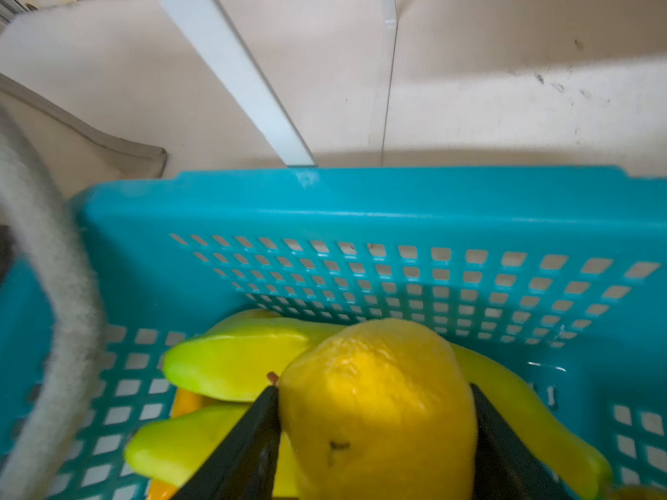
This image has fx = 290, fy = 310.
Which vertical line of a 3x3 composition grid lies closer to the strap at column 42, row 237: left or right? Left.
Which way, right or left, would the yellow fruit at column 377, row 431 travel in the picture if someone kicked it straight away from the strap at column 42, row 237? Right.
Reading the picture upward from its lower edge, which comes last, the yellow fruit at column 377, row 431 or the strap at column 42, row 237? The strap.
